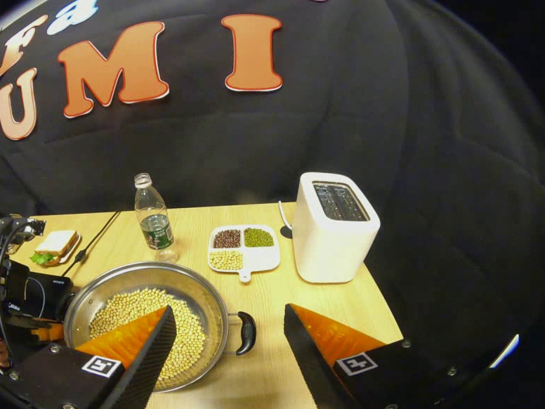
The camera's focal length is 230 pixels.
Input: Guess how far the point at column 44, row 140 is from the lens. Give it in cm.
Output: approx. 42.9 centimeters
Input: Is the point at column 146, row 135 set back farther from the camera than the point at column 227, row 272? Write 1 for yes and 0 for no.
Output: 1
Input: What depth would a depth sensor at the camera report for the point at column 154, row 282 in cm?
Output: approx. 35.3 centimeters
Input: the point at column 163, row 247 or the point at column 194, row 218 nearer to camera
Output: the point at column 163, row 247
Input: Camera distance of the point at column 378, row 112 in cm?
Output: approx. 60.4 centimeters
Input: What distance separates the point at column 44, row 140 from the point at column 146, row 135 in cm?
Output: approx. 40.9 centimeters
